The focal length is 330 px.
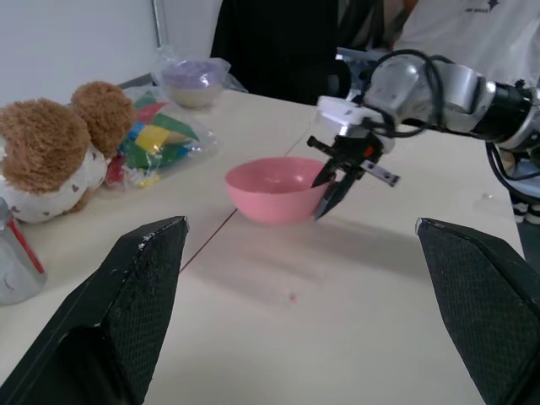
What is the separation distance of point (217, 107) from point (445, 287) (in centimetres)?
73.2

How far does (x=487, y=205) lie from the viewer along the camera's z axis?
0.50m

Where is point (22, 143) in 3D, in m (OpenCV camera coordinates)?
(-0.239, -0.061, 0.319)

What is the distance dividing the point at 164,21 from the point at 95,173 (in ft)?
2.27

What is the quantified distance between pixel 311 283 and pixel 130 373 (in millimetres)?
312

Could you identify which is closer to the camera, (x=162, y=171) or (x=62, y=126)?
(x=62, y=126)

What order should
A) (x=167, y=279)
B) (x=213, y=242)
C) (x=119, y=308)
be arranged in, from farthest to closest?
(x=213, y=242)
(x=167, y=279)
(x=119, y=308)

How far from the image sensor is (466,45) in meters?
0.91

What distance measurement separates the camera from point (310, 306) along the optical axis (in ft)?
1.11

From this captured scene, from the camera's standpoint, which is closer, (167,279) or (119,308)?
(119,308)

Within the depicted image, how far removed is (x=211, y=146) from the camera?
560mm

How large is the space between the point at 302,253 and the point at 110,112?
0.29 m

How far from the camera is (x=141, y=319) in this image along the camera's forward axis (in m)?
0.07

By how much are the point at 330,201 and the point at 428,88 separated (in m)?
0.15

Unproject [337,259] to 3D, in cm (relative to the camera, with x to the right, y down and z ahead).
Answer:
(8.1, 6.4, 39.1)

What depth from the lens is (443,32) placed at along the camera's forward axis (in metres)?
0.92

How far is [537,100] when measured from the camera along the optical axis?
1.064 ft

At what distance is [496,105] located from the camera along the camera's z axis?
0.32 metres

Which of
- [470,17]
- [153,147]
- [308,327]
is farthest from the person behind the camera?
[470,17]

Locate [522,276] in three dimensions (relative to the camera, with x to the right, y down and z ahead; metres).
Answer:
(0.050, 0.014, 0.065)

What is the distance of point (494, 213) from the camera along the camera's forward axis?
0.49m

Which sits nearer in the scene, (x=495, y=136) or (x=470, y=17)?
(x=495, y=136)

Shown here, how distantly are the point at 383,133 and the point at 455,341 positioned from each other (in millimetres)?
279
